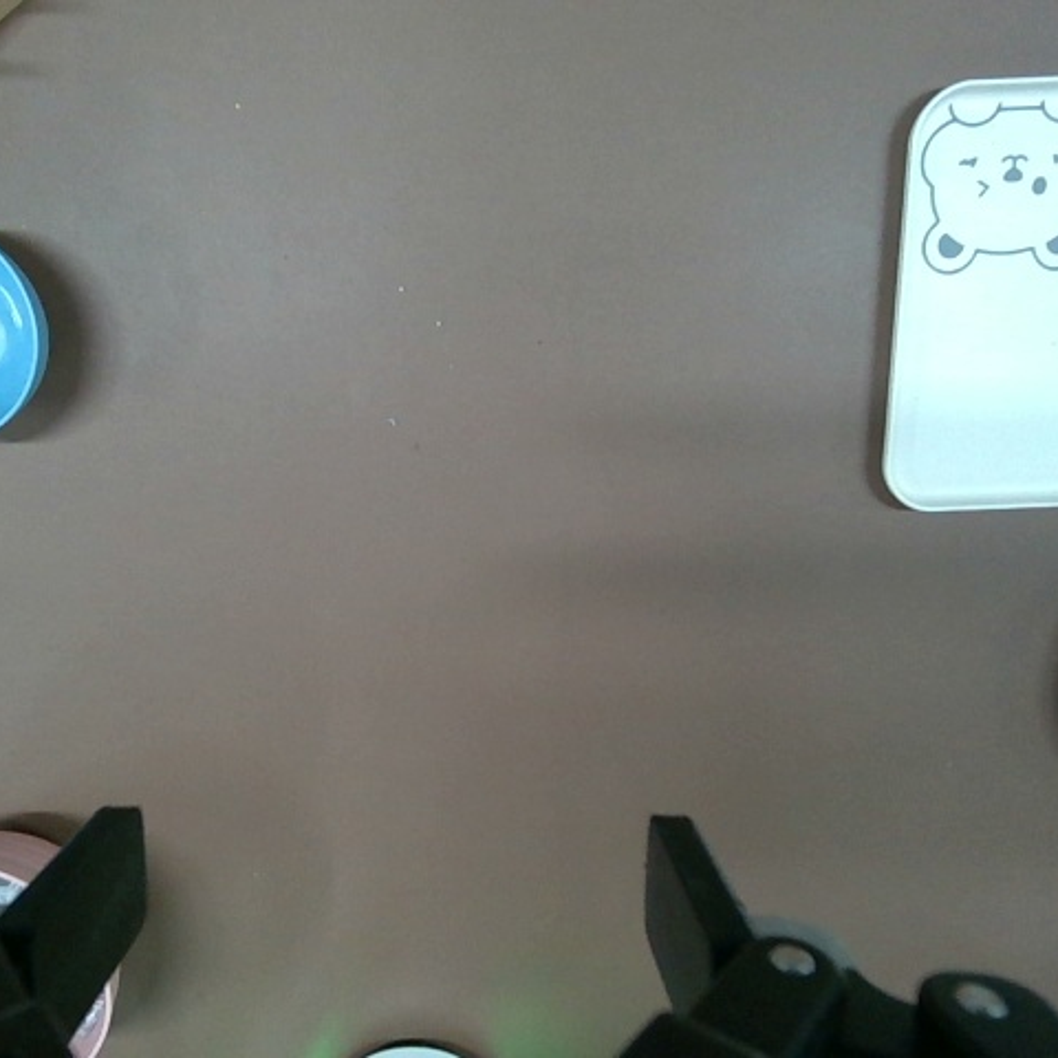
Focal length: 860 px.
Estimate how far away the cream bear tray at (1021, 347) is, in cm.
54.2
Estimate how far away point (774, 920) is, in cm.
65.7
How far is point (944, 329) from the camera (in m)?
0.553
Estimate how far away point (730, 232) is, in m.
0.543
